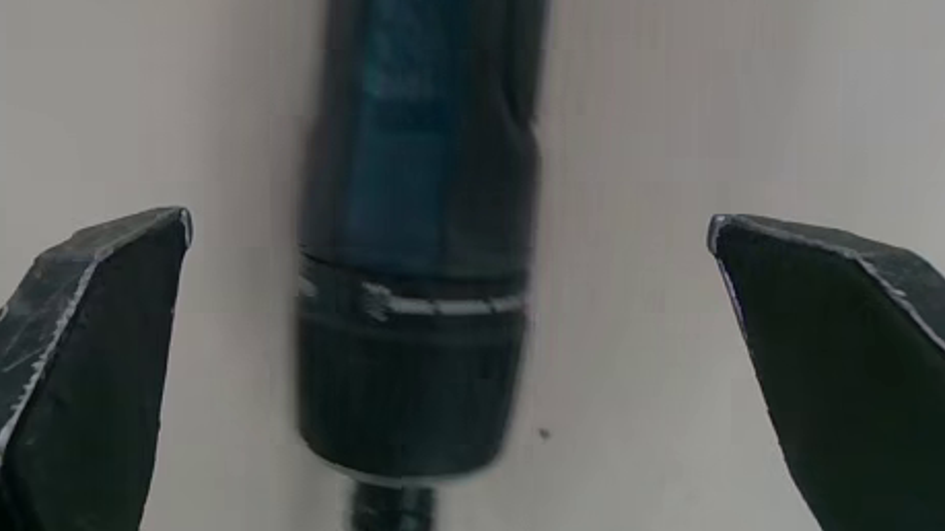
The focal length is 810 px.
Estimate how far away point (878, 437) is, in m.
0.072
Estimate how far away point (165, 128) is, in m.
0.135
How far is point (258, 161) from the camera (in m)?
0.137
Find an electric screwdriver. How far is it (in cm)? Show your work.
Pixel: (423, 169)
Edge pixels: (319, 100), (533, 118)
Size in pixels = sqrt((533 - 319)^2 + (118 - 100)^2) = 215 px
Real size ≈ 3.3 cm
Depth = focal length * real size / size in pixels = 810 * 3.3 / 215 = 12.4 cm
